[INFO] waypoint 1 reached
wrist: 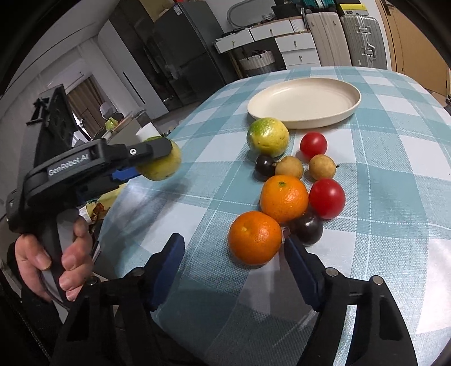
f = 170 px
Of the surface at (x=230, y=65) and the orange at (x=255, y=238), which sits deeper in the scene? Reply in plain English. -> The surface at (x=230, y=65) is further away.
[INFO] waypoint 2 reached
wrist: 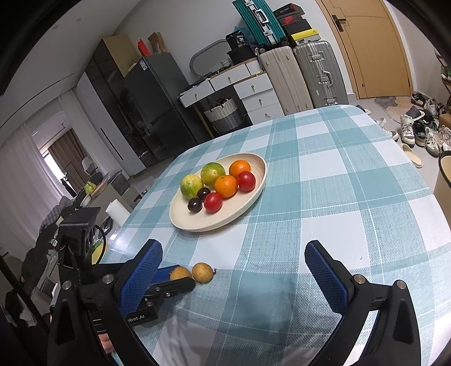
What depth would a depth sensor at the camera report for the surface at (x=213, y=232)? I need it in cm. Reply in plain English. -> Maybe 25.4 cm.
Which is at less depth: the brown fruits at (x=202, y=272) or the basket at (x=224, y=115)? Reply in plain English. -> The brown fruits sits closer.
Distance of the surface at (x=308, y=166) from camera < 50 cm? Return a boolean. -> true
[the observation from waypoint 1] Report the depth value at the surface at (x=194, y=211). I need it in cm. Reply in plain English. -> That's 18.9 cm.
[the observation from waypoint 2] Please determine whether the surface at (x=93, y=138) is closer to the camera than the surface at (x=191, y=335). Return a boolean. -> false
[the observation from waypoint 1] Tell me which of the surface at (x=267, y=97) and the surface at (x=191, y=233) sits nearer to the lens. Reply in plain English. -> The surface at (x=191, y=233) is the nearer one.
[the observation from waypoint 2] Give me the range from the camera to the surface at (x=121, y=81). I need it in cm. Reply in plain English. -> About 160.2 cm from the camera.
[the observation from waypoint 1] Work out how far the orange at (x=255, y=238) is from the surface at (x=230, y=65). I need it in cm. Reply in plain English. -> 210.3 cm
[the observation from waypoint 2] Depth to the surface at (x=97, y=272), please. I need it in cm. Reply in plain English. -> Depth: 15.0 cm.
